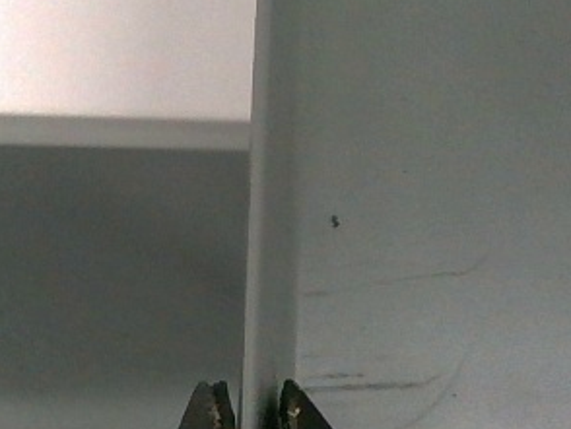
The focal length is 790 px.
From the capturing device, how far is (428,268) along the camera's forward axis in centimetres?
11.6

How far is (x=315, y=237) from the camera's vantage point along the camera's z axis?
118mm

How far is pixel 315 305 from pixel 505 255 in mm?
29

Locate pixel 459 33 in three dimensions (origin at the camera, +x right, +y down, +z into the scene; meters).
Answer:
(0.027, -0.029, 0.131)

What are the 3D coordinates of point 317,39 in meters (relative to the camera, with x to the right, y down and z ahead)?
(0.005, -0.028, 0.128)

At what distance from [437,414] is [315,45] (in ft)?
0.195

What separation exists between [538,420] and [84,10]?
0.646ft

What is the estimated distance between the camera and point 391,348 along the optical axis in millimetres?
110

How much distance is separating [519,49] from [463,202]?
3.0 cm

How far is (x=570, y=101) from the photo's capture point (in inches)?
5.26

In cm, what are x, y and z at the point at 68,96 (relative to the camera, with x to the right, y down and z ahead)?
(-6.8, -3.7, 24.0)

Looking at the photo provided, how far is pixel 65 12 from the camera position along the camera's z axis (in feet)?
0.822

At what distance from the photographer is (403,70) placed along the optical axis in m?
0.127

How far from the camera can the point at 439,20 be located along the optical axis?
5.17 inches

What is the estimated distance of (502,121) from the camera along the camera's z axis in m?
0.128

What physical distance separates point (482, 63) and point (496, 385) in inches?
2.02

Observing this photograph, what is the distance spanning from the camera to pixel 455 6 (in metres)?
0.133

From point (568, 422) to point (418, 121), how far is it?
0.159 feet
